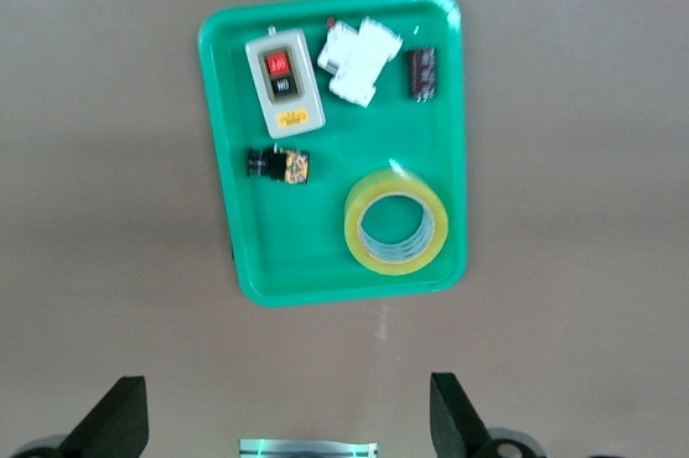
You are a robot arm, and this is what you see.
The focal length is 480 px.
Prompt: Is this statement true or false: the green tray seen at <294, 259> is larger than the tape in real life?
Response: true

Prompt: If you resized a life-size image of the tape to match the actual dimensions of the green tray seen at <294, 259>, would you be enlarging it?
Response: yes

